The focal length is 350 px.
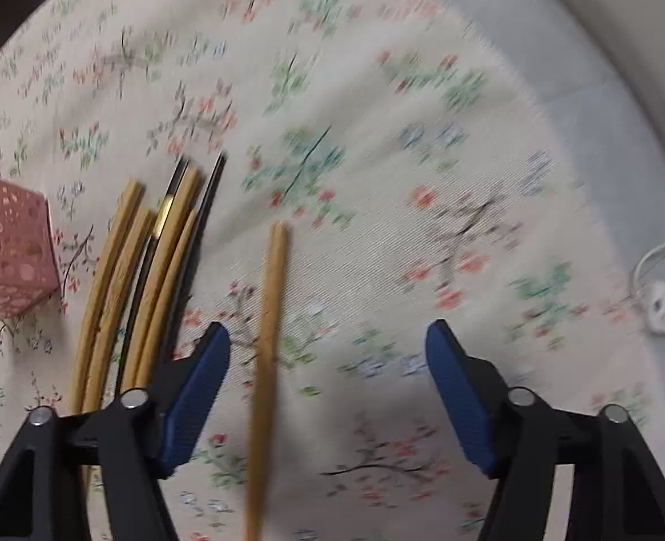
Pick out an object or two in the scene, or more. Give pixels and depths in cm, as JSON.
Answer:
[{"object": "single wooden chopstick", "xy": [267, 365], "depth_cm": 15.0}, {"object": "round table", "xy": [507, 182], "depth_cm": 14.4}]

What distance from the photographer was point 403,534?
13.5 centimetres

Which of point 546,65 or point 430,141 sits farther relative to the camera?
point 546,65

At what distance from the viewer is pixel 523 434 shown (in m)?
0.064

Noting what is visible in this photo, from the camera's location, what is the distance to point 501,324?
0.139 meters

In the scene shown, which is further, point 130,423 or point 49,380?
point 49,380

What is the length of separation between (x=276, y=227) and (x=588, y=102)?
1.789ft

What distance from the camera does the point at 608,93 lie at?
39.0cm

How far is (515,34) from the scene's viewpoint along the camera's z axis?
418mm

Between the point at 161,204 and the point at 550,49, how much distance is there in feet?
1.980

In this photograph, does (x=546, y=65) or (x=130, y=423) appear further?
(x=546, y=65)

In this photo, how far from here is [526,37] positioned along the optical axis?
1.364ft

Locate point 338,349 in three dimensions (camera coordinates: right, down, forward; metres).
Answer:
(0.003, 0.034, 0.148)

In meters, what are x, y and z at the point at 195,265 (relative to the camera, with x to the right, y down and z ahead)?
(-0.065, -0.001, 0.158)

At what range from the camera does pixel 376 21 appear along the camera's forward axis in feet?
0.520

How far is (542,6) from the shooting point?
16.37 inches

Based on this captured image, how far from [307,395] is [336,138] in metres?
0.115

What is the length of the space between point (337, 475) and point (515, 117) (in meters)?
0.191
